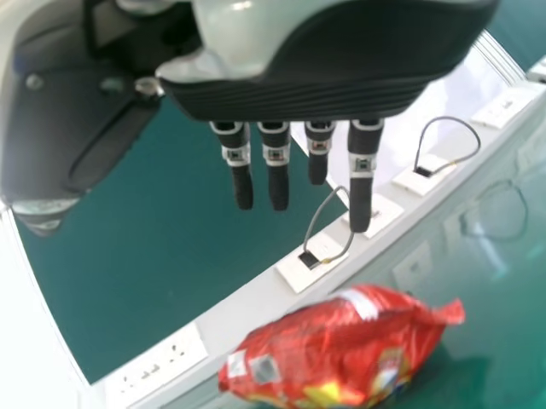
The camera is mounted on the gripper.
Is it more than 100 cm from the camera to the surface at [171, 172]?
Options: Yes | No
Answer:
No
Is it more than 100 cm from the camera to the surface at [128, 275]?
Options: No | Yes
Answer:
No
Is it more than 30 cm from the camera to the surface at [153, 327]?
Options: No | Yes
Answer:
Yes
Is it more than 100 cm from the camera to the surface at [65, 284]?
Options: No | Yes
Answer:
No
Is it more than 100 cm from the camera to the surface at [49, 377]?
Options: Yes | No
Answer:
No
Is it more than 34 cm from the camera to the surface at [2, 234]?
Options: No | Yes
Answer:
Yes
